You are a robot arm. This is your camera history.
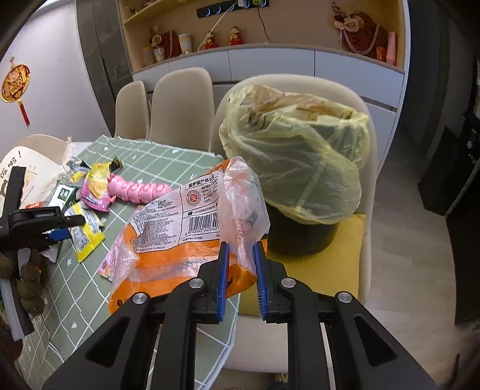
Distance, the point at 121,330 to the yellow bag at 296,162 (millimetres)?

I'd say 226 mm.

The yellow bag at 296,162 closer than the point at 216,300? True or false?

false

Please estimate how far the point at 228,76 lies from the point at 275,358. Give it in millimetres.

About 1158 mm apart.

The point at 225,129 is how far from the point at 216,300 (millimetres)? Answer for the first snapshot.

roughly 289 mm

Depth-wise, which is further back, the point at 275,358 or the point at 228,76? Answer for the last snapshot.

The point at 228,76, by depth.

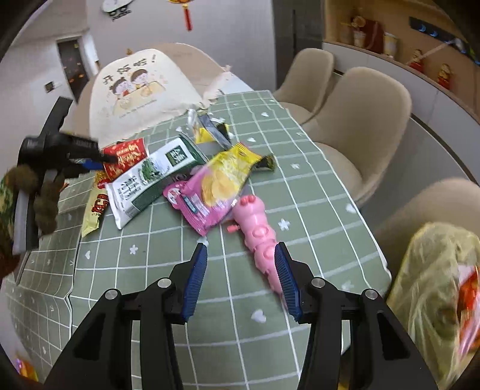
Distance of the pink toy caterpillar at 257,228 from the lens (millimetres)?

It's roughly 190 mm from the lens.

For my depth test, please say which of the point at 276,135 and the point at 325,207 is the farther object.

That's the point at 276,135.

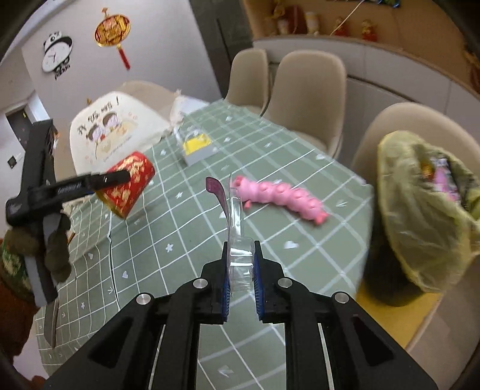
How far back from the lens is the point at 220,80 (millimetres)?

Depth: 1733 mm.

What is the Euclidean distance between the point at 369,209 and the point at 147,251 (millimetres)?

They're about 351 mm apart.

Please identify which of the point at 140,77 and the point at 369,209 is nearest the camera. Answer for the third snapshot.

The point at 369,209 is the nearer one.

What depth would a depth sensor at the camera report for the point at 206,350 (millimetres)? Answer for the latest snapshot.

Around 162 mm.

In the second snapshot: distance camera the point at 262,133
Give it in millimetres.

That's 347 mm.

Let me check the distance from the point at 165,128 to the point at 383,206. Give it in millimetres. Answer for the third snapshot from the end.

It comes to 1614 mm.

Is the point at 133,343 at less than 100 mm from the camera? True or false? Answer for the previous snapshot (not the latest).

false

